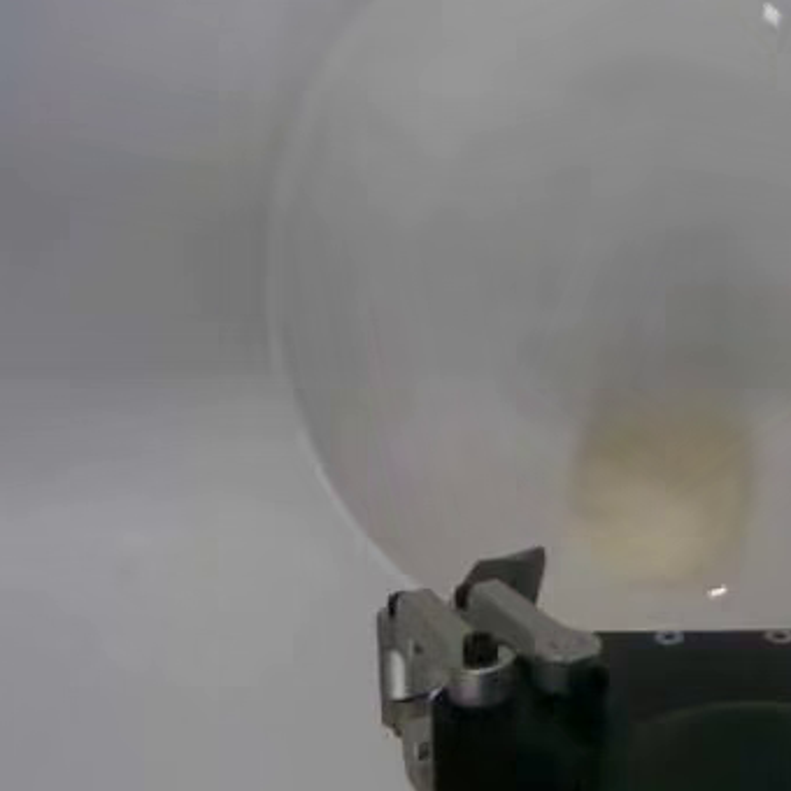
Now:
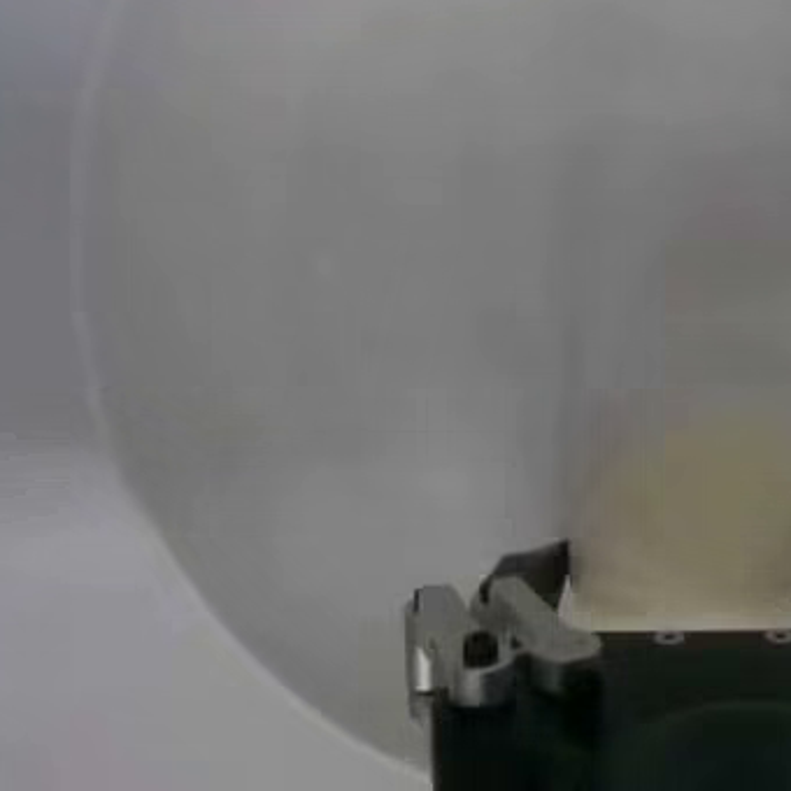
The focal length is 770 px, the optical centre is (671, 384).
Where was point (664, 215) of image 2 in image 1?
[648, 256]
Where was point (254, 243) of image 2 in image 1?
[375, 256]
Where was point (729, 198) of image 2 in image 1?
[694, 248]
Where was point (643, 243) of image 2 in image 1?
[633, 274]
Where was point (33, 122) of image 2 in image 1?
[234, 165]
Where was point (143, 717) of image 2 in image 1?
[264, 577]
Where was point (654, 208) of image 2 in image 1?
[642, 251]
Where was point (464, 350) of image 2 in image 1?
[506, 338]
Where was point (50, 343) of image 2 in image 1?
[228, 312]
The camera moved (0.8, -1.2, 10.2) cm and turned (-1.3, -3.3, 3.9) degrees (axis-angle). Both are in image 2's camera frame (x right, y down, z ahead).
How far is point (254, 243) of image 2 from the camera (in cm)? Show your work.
Match in image 1: (375, 256)
Lens distortion: small
Corrected for the turn = (375, 256) rotated by (1.3, 3.3, -3.9) degrees = (415, 259)
Shift in x = 415 − 254 = 161 px
Pixels from centre = 415 − 671 = -256 px
Depth = (focal length × move right − pixels from centre × move ahead) ÷ shift = (770 × 0.8 − (-256) × 10.2) ÷ 161 = (616 − (-2611.2)) ÷ 161 = 3227.2 ÷ 161 = 20.0 cm
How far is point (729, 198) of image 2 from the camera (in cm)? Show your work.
Match in image 1: (694, 248)
Lens distortion: small
Corrected for the turn = (694, 248) rotated by (1.3, 3.3, -3.9) degrees = (729, 227)
Shift in y = 227 − 198 = 29 px
Pixels from centre = 227 − 384 = -157 px
Depth = (focal length × move down − pixels from centre × move ahead) ÷ shift = (770 × (-1.2) − (-157) × 10.2) ÷ 29 = (-924 − (-1601.4)) ÷ 29 = 677.4 ÷ 29 = 23.4 cm
